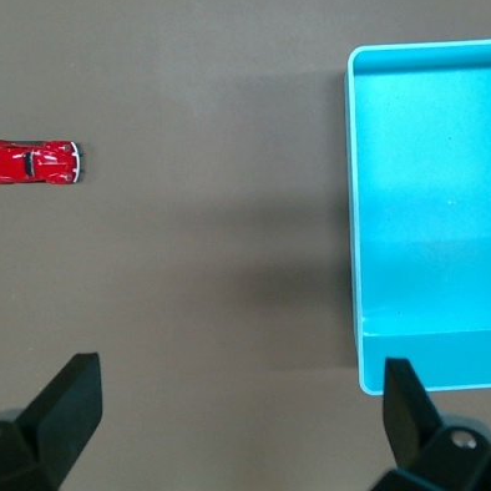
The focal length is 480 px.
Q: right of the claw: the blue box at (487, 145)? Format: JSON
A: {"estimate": true}
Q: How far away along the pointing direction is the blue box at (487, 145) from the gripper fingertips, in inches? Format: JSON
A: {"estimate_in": 14.1}
